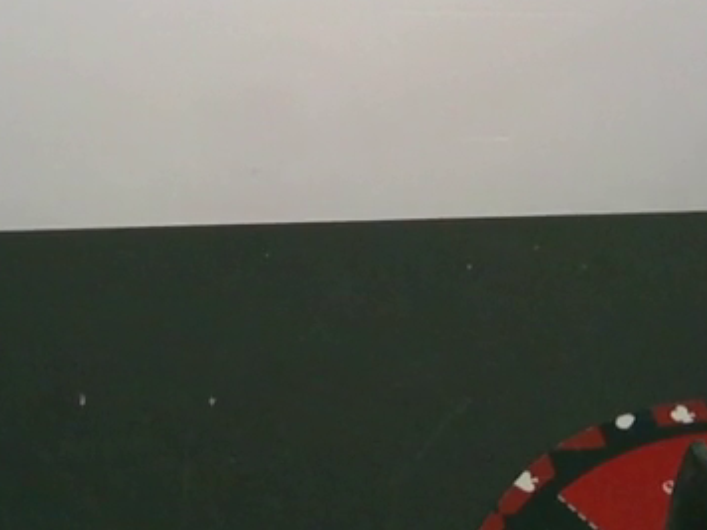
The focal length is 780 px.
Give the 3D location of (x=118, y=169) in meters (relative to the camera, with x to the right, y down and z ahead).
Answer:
(-0.188, -0.076, 0.609)

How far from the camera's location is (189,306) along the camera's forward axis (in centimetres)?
58.2

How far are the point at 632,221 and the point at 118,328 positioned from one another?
0.453m

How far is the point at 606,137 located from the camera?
0.658 meters

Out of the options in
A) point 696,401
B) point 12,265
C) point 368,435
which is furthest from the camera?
point 12,265

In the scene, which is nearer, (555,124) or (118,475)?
(118,475)

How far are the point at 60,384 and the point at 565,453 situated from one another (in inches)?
13.17

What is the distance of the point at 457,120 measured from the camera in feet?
2.047

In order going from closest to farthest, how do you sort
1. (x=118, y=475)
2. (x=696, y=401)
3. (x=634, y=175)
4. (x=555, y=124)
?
1. (x=118, y=475)
2. (x=696, y=401)
3. (x=555, y=124)
4. (x=634, y=175)

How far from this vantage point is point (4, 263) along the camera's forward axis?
1.969 ft

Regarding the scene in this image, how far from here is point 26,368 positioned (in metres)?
0.525

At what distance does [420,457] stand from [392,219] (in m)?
0.242

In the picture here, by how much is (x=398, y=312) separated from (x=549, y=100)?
20.9cm

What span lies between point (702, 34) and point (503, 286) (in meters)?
0.248

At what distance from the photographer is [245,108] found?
58.9cm

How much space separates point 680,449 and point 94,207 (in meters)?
0.469

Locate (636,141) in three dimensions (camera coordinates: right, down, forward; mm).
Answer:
(239, -105, 665)

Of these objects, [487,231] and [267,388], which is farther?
[487,231]

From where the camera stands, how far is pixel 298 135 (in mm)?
612

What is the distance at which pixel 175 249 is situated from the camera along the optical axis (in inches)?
24.76

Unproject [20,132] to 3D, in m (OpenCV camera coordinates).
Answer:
(-0.253, -0.101, 0.574)

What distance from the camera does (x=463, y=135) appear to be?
635mm

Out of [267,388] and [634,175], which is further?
[634,175]
